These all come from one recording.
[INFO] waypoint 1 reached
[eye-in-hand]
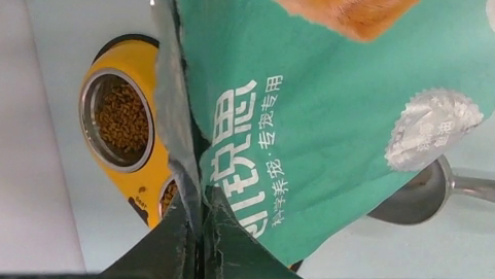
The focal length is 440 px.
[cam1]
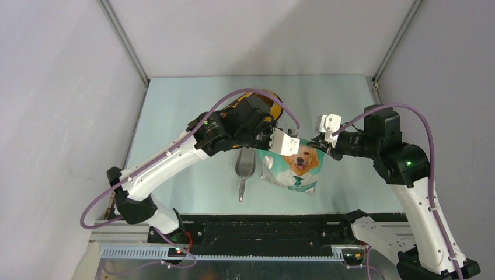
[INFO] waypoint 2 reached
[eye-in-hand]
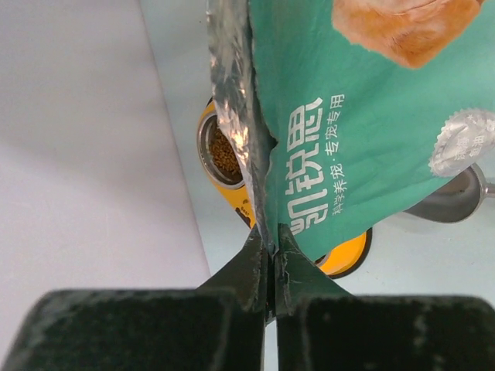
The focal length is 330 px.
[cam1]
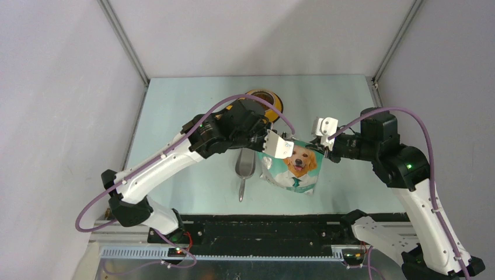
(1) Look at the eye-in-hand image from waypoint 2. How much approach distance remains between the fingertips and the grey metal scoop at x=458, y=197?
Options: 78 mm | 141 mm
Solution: 141 mm
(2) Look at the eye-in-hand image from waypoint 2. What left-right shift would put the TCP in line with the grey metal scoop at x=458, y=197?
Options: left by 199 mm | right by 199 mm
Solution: right by 199 mm
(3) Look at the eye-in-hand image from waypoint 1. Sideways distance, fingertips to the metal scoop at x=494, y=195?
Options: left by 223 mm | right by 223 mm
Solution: right by 223 mm
